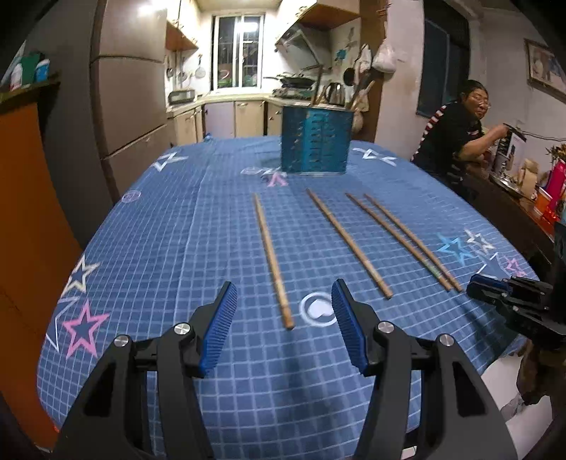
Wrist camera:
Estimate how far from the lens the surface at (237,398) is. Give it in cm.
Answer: 11.8
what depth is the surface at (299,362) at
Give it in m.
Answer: 0.144
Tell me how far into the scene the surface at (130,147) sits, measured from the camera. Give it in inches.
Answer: 23.8
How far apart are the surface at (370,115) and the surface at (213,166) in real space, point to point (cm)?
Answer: 128.9
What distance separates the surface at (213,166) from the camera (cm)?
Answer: 45.4
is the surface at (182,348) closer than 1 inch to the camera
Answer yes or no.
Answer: no
